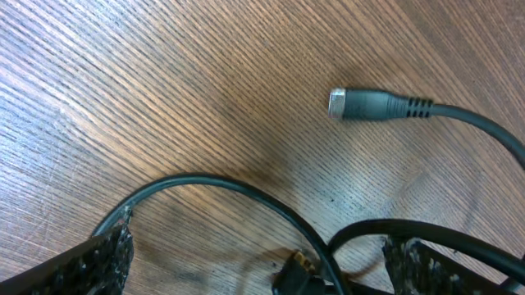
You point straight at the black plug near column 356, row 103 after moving 47 mm to the right and 34 mm up.
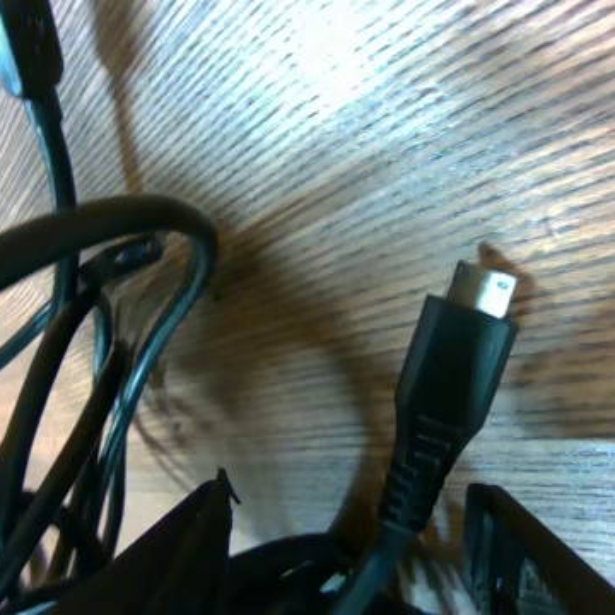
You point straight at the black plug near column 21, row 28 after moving 64 mm to the left and 76 mm up.
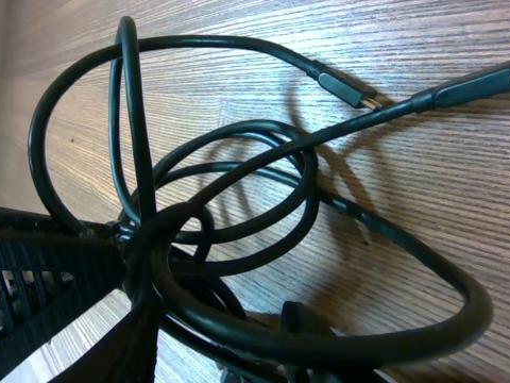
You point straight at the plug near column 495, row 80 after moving 84 mm to the right and 58 mm up.
